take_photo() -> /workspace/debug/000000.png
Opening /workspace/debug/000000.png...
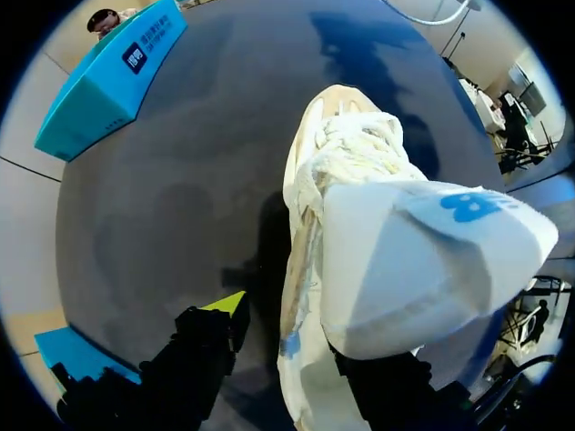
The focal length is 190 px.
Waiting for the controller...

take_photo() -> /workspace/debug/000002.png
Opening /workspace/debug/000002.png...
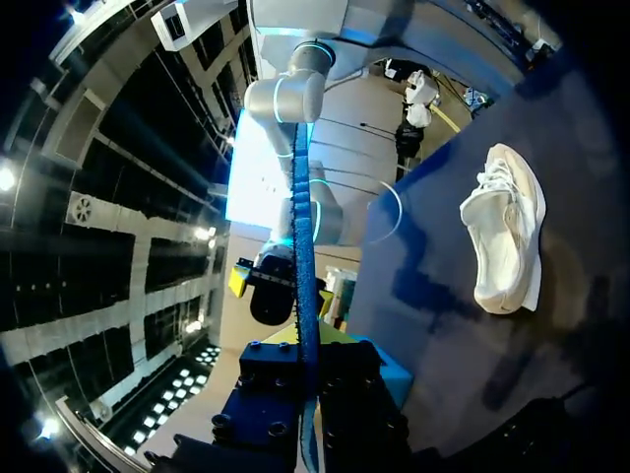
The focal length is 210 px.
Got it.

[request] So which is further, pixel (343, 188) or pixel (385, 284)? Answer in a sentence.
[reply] Depth comparison of pixel (343, 188) and pixel (385, 284): the farther is pixel (343, 188).
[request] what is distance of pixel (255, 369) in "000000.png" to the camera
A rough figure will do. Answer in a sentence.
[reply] Seen from the camera, pixel (255, 369) in "000000.png" lies at a depth of 6 inches.
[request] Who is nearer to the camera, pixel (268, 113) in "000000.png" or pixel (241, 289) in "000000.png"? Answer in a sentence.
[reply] Between pixel (268, 113) in "000000.png" and pixel (241, 289) in "000000.png", the lens is nearest to pixel (241, 289) in "000000.png".
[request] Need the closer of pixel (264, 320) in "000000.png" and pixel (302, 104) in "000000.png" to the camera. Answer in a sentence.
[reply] For pixel (264, 320) in "000000.png" versus pixel (302, 104) in "000000.png", closer to the camera is pixel (264, 320) in "000000.png".
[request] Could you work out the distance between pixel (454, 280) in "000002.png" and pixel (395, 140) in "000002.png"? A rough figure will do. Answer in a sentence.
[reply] Pixel (454, 280) in "000002.png" and pixel (395, 140) in "000002.png" are 95 inches apart.
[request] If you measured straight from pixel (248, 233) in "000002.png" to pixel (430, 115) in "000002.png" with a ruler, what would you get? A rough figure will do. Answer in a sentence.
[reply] The segment joining pixel (248, 233) in "000002.png" and pixel (430, 115) in "000002.png" has a length of 97 inches.
